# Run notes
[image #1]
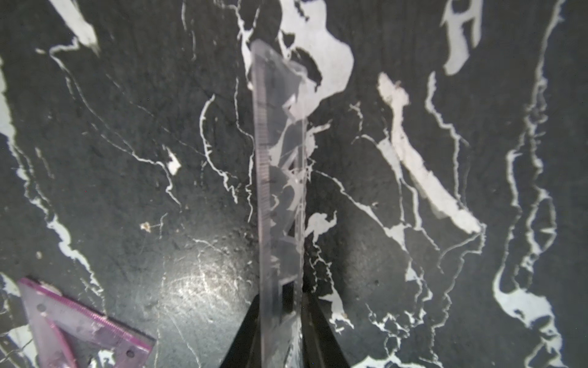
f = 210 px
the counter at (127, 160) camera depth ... 8 centimeters.
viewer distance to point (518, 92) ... 7 centimeters.
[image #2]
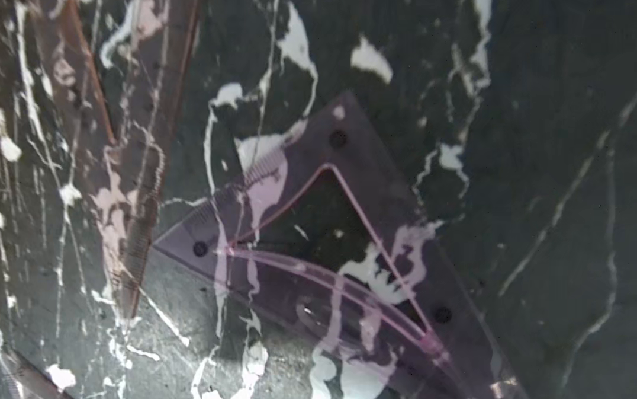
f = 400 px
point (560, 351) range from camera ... 11 centimeters.
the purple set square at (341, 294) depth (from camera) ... 11 centimeters.
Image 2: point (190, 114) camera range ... 11 centimeters.
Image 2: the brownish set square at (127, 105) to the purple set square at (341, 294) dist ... 8 centimeters.
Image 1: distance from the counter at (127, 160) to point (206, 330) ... 8 centimeters.
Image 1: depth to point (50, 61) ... 7 centimeters.
